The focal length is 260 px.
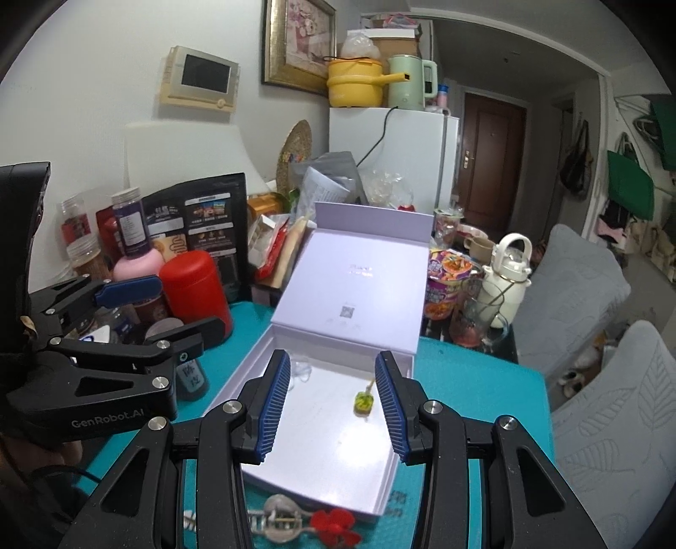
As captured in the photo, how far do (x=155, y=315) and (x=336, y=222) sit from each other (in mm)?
381

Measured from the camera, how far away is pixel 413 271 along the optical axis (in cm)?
41.9

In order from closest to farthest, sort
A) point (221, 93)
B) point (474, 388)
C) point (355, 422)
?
point (355, 422), point (474, 388), point (221, 93)

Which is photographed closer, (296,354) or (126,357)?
(126,357)

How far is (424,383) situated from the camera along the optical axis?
1.173ft

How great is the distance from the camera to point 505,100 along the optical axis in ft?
7.104

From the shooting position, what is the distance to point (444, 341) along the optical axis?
17.67 inches

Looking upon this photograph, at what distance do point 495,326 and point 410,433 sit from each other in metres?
0.464

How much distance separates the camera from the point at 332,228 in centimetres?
50.1

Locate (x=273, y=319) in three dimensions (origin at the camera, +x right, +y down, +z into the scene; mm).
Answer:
(-91, 49, 395)

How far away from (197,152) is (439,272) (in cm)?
59.8

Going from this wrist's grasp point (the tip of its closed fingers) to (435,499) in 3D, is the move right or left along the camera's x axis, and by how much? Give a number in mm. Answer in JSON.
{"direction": "right", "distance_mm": 24}

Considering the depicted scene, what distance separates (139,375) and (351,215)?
0.445 meters

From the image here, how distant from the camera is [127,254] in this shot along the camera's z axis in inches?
13.72

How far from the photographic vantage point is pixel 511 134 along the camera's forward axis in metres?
2.440

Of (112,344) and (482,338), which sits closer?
(112,344)

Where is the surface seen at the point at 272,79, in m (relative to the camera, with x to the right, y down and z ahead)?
(-0.182, -0.641, 0.595)

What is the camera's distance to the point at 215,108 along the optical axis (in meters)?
0.486

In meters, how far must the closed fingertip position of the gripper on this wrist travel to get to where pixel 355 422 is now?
0.232

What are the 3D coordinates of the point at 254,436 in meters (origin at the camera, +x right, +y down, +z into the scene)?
(-0.024, 0.047, 0.070)

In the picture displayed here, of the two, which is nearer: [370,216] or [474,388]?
[474,388]

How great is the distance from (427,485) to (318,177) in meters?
0.599

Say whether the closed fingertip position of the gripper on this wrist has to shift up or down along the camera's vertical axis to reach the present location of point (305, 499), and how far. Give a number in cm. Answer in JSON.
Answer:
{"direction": "down", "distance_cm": 16.3}

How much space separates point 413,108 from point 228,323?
3.116ft

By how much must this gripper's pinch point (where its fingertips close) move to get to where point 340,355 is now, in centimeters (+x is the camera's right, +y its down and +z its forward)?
(1.1, 6.4, 25.1)

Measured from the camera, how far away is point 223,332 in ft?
0.479

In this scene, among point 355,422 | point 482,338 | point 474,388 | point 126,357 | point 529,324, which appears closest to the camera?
point 126,357
